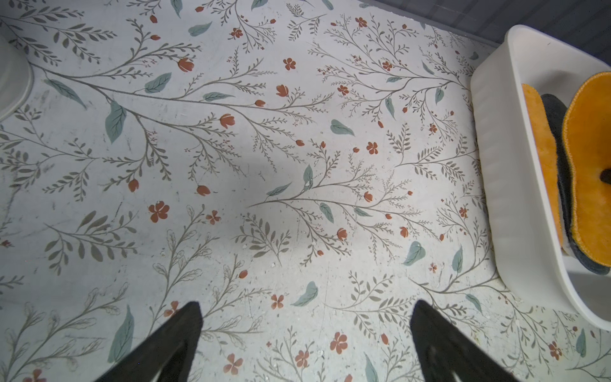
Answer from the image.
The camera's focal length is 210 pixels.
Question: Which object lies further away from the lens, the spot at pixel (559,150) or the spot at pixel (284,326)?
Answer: spot at pixel (559,150)

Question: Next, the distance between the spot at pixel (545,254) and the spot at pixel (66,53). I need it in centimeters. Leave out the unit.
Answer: 49.7

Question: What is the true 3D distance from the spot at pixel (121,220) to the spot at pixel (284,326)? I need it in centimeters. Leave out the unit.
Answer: 16.4

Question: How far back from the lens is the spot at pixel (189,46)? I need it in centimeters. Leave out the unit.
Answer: 24.0

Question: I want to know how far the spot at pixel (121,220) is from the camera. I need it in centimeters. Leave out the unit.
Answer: 18.1

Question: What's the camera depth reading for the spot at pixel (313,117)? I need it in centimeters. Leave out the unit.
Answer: 25.7

